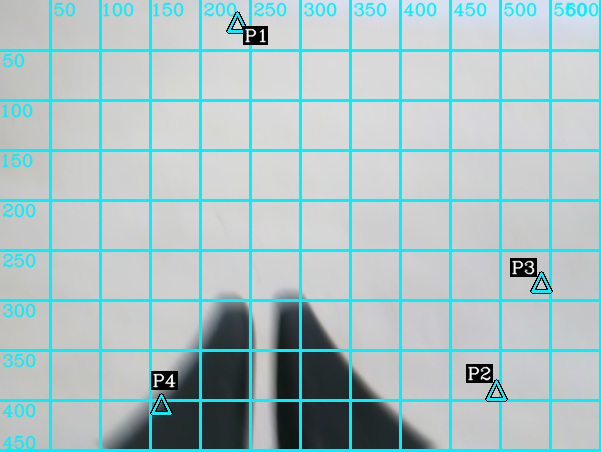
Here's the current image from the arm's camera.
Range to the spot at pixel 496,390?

Looks like 12.4 inches.

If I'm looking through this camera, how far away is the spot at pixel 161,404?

Around 3.2 inches.

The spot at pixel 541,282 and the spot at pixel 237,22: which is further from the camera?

The spot at pixel 237,22 is deeper.

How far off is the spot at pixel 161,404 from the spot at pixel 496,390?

Close to 10.5 inches.

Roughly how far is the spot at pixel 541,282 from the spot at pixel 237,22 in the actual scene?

16.5 inches or so.

